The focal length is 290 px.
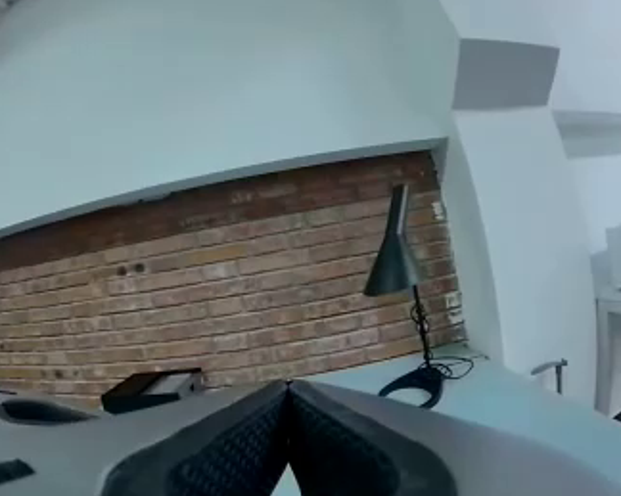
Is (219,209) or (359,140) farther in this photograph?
(219,209)

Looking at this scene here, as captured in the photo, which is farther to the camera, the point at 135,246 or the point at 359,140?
the point at 135,246

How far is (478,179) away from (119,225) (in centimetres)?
118.0

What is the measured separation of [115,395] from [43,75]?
1.240 m

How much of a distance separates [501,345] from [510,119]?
697 millimetres

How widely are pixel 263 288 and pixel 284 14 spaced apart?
954 mm

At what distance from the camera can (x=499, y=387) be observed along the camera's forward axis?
58.4 centimetres

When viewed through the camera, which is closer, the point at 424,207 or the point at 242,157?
the point at 242,157

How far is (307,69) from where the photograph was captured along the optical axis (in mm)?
831

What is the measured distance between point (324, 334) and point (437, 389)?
1.283ft

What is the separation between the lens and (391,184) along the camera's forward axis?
962 mm

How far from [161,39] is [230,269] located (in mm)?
860

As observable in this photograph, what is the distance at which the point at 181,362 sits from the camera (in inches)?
34.88

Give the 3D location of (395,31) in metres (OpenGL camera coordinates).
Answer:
(0.311, 0.761, -0.861)

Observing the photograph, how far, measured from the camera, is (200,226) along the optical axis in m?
0.921

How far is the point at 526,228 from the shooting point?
0.761 meters

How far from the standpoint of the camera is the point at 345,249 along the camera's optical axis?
3.084 ft

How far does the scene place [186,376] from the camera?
32.52 inches

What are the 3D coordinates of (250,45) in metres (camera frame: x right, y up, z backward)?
(-0.194, 0.675, -0.825)

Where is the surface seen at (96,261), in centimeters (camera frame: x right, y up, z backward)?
(-76.9, -5.3, -89.1)

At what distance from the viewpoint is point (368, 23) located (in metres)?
0.856
